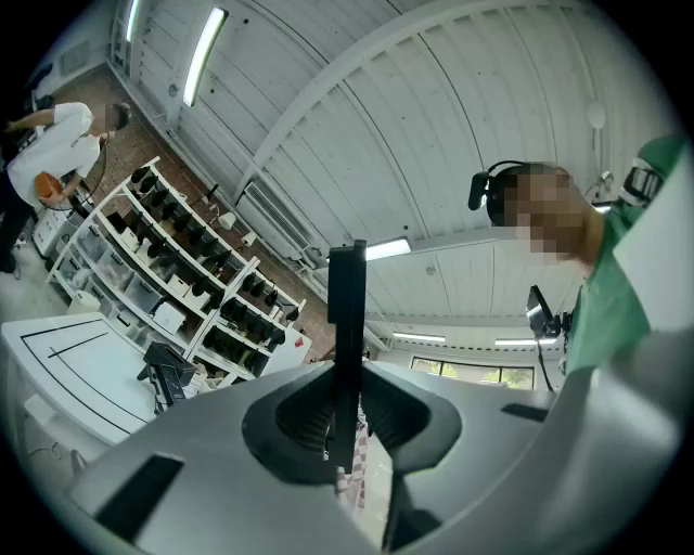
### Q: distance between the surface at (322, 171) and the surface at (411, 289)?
2.37 meters.

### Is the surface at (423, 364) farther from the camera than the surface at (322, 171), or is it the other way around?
The surface at (423, 364).

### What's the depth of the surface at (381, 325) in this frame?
4.43 meters.

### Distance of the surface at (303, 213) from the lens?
2.44 meters.

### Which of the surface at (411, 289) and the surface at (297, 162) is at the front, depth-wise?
The surface at (297, 162).

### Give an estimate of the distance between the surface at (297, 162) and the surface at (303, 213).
0.80 meters.

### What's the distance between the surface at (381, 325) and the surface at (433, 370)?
2.11 meters.

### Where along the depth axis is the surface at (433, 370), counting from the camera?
4.13 meters.

